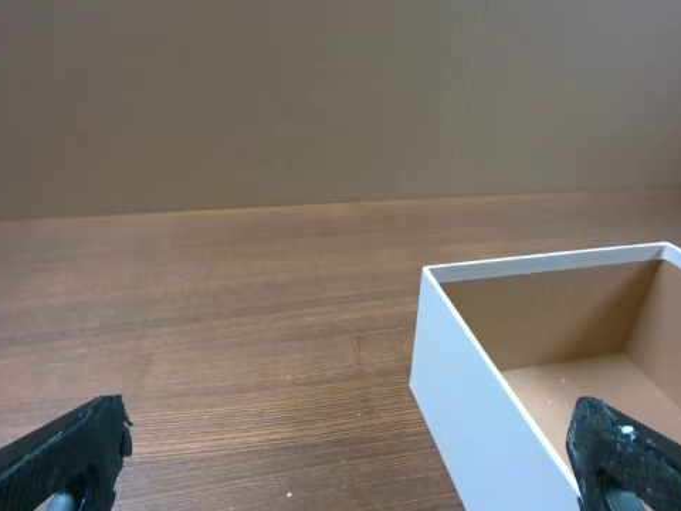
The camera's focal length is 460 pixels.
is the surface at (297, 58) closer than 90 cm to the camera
Yes
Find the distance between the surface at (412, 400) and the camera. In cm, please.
32.6 cm
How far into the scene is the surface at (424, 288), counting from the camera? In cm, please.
28.7 cm
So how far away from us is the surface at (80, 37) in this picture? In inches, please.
19.3 in
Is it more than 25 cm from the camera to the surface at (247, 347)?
Yes
